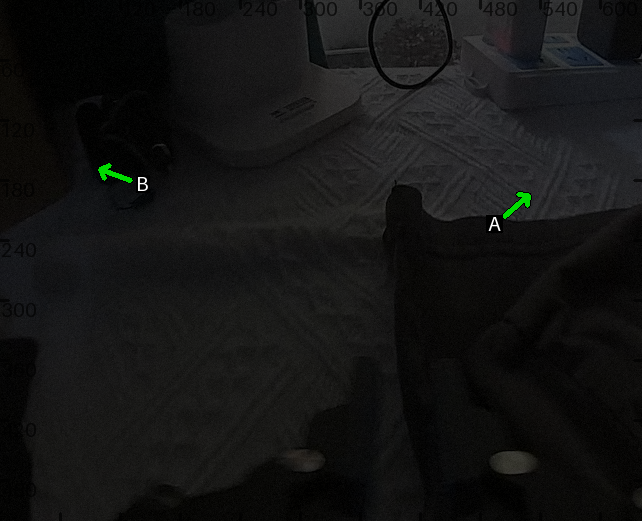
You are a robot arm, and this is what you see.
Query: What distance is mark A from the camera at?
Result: 21.4 centimeters
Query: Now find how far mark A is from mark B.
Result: 23.2 centimeters
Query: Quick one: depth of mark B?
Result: 23.9 centimeters
